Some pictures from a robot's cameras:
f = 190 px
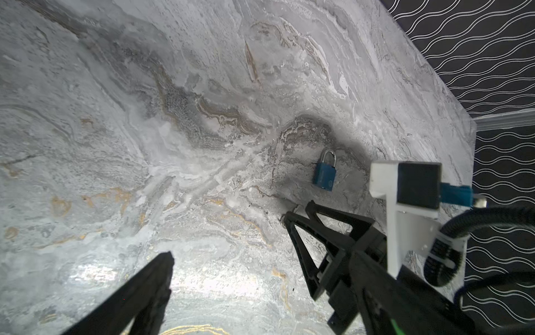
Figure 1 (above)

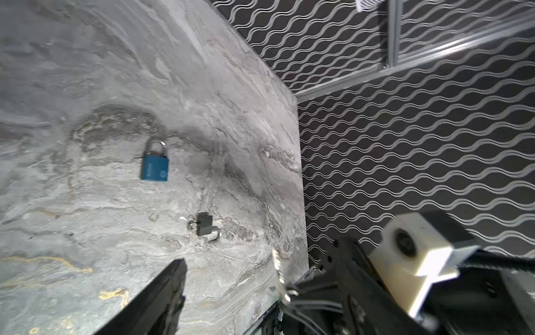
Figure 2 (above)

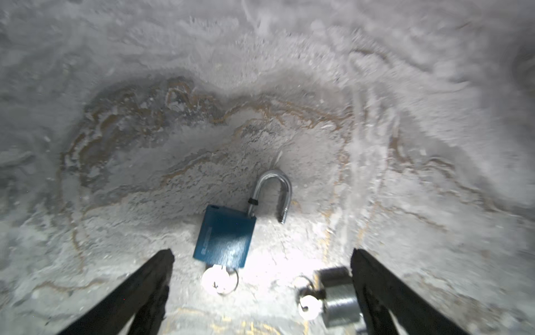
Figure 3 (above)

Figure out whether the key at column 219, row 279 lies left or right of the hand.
left

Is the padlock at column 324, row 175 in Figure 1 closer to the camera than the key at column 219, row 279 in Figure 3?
no

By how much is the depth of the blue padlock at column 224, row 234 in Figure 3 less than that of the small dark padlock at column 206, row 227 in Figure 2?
218 mm

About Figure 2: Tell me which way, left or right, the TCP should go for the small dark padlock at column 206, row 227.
left

